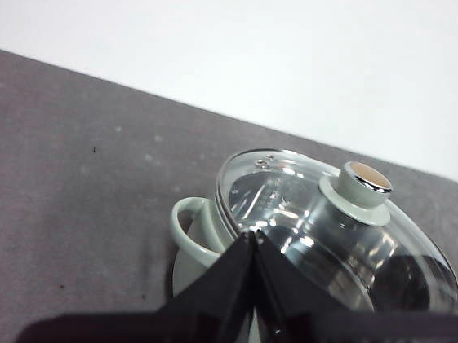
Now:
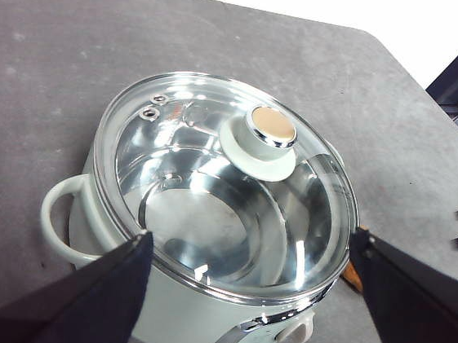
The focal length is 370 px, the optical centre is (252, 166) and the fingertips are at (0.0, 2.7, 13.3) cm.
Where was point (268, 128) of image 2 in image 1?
[367, 176]
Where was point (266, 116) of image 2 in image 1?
[364, 169]
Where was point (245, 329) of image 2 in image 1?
out of view
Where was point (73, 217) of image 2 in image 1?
[179, 257]
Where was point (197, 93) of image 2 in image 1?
[296, 171]
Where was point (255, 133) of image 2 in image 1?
[356, 178]
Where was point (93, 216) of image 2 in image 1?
[210, 230]
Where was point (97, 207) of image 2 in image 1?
[214, 223]
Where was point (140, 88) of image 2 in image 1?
[247, 155]
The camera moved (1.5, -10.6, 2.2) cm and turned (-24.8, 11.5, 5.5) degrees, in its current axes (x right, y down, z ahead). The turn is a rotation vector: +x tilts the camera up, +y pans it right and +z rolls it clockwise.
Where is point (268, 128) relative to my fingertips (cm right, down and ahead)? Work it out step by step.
Same point in image 1: (367, 176)
Lens distortion: small
Corrected for the turn = (367, 176) rotated by (24.8, -11.5, -5.5) degrees = (287, 1)
Disparity in y = 1 - 128 = -127 px
Pixels from centre = 1 - 166 = -165 px
Depth = (focal length * move down - pixels from centre * move ahead) / disparity = (370 * (-10.6) - (-165) * 2.2) / (-127) = (-3922 - (-363)) / (-127) = -3559 / (-127) = 28.0 cm
Right of the camera = (x - centre x) * depth / focal length = (268 - 252) * 28.0 / 370 = 1.2 cm
Down from the camera = (y - centre y) * depth / focal length = (128 - 166) * 28.0 / 370 = -2.9 cm
Offset = (right, down, depth) - fingertips = (1.2, -2.9, 28.0) - (0.0, 2.7, 13.3) = (1.2, -5.6, 14.7) cm
Would the fingertips close on that exact spot? no
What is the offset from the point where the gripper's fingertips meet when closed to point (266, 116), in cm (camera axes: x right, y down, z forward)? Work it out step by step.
Same point in image 1: (364, 169)
Lens distortion: small
Corrected for the turn = (364, 169) rotated by (24.8, -11.5, -5.5) degrees = (284, -6)
Disparity in y = -6 - 116 = -122 px
Pixels from centre = -6 - 166 = -172 px
Depth = (focal length * move down - pixels from centre * move ahead) / disparity = (370 * (-10.6) - (-172) * 2.2) / (-122) = (-3922 - (-378.4)) / (-122) = -3543.6 / (-122) = 29.0 cm
Right of the camera = (x - centre x) * depth / focal length = (266 - 252) * 29.0 / 370 = 1.1 cm
Down from the camera = (y - centre y) * depth / focal length = (116 - 166) * 29.0 / 370 = -3.9 cm
Offset = (right, down, depth) - fingertips = (1.1, -3.9, 29.0) - (0.0, 2.7, 13.3) = (1.1, -6.6, 15.7) cm
Would the fingertips close on that exact spot? no
